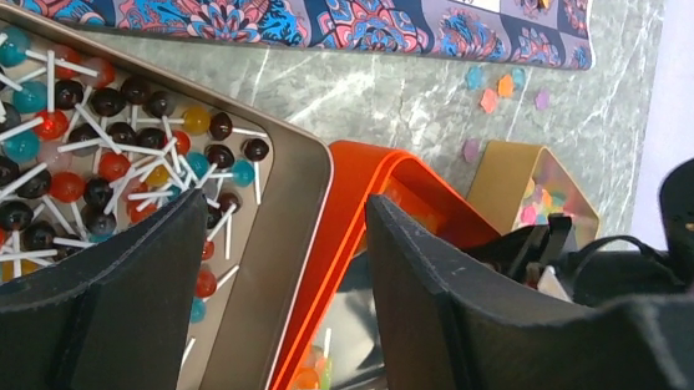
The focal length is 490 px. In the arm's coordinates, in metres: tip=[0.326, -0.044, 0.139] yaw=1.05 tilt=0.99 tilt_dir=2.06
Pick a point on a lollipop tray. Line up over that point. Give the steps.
Lollipop tray: pixel (34, 163)
Where the gripper would land: (146, 163)
Error right in the image ≈ -0.049 m
Error up in the image ≈ 0.002 m
Image right, in the arm's axes = (cos(yaw), sin(yaw)) = (cos(1.05), sin(1.05)) = (0.498, 0.867)
Image up, in the arm's axes = (-sin(yaw), cos(yaw)) = (-0.867, 0.498)
Move = error right * image right + error up * image up = -0.049 * (0.498, 0.867) + 0.002 * (-0.867, 0.498) = (-0.026, -0.041) m
Goal = tip + move = (0.326, -0.044) + (-0.026, -0.041) = (0.300, -0.085) m
Length of the move = sqrt((-0.026)^2 + (-0.041)^2) = 0.049 m
Lined up to begin with (within 0.02 m)? 0.049 >= 0.02, so no
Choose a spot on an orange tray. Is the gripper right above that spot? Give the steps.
Orange tray: pixel (369, 170)
Where the gripper would land: (146, 163)
Error right in the image ≈ 0.120 m
Error up in the image ≈ -0.008 m
Image right, in the arm's axes = (cos(yaw), sin(yaw)) = (cos(1.05), sin(1.05)) = (0.498, 0.867)
Image up, in the arm's axes = (-sin(yaw), cos(yaw)) = (-0.867, 0.498)
Move = error right * image right + error up * image up = 0.120 * (0.498, 0.867) + (-0.008) * (-0.867, 0.498) = (0.067, 0.100) m
Goal = tip + move = (0.326, -0.044) + (0.067, 0.100) = (0.393, 0.056) m
Length of the move = sqrt(0.067^2 + 0.100^2) = 0.120 m
Lined up (within 0.02 m)? 0.120 >= 0.02, so no
